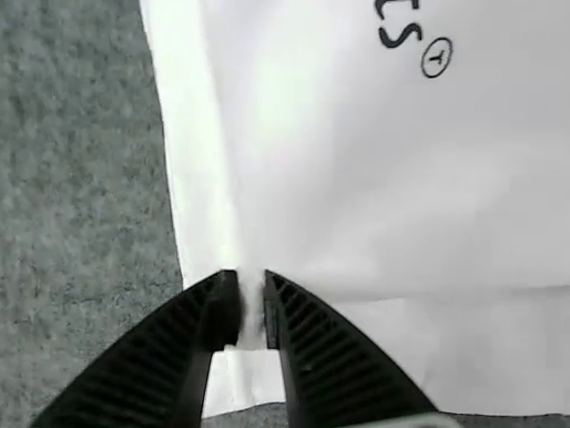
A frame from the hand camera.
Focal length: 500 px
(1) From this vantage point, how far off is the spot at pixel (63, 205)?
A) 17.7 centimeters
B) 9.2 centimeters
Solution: A
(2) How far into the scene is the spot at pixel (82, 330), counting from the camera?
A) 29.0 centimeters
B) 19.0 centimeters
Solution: B
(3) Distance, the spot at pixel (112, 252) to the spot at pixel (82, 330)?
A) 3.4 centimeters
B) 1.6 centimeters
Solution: A
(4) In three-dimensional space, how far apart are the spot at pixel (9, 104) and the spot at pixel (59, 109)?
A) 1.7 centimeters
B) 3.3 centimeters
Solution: A
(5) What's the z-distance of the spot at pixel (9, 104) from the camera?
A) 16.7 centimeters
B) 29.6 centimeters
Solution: A
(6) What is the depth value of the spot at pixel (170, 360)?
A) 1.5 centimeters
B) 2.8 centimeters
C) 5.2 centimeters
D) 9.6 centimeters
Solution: D
